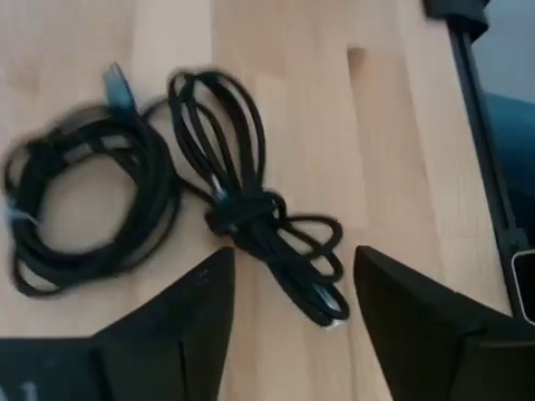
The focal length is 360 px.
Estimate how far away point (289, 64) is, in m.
0.23
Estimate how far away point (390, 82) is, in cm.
24.5
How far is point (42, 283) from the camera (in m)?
0.17
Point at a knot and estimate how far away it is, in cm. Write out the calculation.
Location: (239, 211)
Edges: (205, 219), (285, 205)
Size in the image = sqrt((285 - 205)^2 + (219 - 205)^2) = 81 px
Real size ≈ 3.8 cm
Depth = focal length * real size / size in the image = 360 * 3.8 / 81 = 16.9 cm
